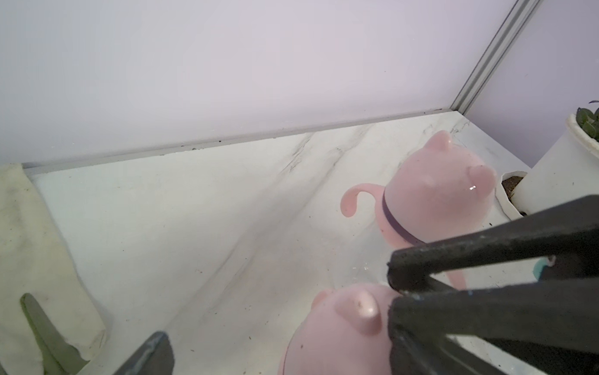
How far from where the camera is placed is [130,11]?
0.30 meters

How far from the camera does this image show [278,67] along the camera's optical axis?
1.424ft

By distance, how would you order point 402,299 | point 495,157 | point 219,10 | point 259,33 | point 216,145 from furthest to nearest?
point 495,157, point 216,145, point 259,33, point 219,10, point 402,299

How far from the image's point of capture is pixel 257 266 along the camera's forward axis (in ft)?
1.05

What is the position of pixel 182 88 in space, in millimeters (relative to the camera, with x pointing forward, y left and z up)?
(381, 157, 123)

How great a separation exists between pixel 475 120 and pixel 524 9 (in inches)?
9.09

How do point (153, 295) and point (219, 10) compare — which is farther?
point (219, 10)

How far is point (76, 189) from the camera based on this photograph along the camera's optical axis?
32.6 cm

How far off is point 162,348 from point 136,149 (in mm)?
382

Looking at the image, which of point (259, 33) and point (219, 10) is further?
point (259, 33)

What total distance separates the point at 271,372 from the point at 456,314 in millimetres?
218

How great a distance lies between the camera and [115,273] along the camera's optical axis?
0.906 feet

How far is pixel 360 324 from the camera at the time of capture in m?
0.11

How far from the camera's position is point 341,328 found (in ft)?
0.36

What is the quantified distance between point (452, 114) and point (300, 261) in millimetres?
558

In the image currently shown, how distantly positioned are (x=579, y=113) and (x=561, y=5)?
29.3 cm

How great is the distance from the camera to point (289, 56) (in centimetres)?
43.0

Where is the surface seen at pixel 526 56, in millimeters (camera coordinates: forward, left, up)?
(637, -479, 261)

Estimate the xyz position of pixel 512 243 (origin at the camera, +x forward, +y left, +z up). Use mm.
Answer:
(106, -74, -18)

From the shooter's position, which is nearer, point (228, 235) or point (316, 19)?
point (228, 235)

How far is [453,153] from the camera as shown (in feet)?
0.66

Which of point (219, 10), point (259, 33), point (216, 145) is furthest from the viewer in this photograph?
point (216, 145)

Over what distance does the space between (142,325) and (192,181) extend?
0.17 m
